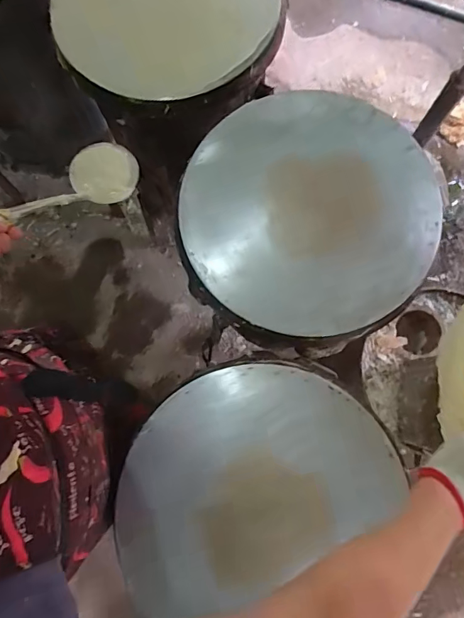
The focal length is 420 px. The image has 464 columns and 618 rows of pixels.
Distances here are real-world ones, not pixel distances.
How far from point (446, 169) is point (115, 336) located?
135.5 cm

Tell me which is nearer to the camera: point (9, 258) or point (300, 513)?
point (300, 513)

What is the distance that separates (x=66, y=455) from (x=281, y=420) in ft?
0.917

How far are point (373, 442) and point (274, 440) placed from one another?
0.132m

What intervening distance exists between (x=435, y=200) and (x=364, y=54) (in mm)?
1310

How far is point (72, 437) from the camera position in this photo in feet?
1.581

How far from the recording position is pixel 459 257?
4.936 feet

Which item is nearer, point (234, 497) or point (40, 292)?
point (234, 497)

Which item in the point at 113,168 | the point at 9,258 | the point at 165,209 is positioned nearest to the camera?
the point at 113,168

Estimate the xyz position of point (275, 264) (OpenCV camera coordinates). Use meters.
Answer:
(0.067, -0.068, 0.654)

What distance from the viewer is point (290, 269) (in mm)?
653

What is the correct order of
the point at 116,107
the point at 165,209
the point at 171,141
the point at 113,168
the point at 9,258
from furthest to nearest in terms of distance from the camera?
the point at 9,258
the point at 165,209
the point at 171,141
the point at 116,107
the point at 113,168

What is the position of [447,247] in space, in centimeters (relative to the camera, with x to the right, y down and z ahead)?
(75.7, -21.5, 149.3)

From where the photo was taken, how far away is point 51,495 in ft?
1.065

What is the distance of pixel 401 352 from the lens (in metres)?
1.004

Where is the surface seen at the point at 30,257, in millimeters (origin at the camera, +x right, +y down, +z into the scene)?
(-697, -179, 1470)

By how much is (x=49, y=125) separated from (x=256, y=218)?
0.724 meters

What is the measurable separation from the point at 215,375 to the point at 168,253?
0.965 metres

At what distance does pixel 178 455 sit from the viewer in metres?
0.592

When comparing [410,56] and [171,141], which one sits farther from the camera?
[410,56]

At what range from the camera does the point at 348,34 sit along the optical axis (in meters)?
1.665

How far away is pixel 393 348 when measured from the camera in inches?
39.47

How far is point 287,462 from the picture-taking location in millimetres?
576
